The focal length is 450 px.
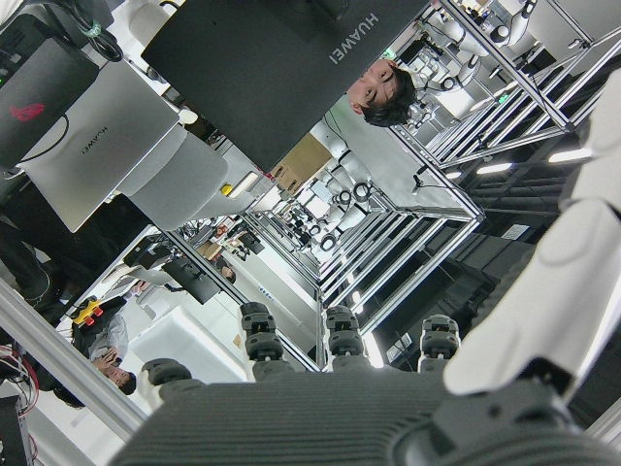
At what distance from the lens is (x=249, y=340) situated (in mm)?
198

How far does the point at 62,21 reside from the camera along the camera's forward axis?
68.6 centimetres

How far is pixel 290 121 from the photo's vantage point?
0.760 meters

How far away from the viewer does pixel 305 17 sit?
753mm

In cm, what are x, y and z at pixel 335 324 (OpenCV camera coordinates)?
(1.2, 4.7, 23.7)

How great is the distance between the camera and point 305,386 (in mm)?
92

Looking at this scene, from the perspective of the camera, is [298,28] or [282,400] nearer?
[282,400]

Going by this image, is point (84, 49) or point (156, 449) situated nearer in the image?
point (156, 449)

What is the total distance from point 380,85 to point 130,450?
1.432 meters

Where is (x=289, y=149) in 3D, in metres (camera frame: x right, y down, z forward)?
(-0.038, -0.147, 0.768)

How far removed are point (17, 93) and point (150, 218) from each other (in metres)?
1.364

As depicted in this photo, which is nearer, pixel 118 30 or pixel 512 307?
pixel 512 307

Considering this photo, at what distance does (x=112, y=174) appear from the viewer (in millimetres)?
889

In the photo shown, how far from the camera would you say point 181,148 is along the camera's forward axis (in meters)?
2.006

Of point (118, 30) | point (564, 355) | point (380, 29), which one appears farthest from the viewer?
point (118, 30)

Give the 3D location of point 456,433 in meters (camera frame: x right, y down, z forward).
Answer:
(0.024, 0.033, 0.075)

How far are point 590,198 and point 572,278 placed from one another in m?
0.016

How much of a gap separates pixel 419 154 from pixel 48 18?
178.6cm

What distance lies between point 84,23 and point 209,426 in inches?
31.12

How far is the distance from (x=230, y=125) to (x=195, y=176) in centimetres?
131.0

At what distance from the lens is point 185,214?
80.12 inches

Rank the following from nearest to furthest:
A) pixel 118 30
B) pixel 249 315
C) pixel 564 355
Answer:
1. pixel 564 355
2. pixel 249 315
3. pixel 118 30

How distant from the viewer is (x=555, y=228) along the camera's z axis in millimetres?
83
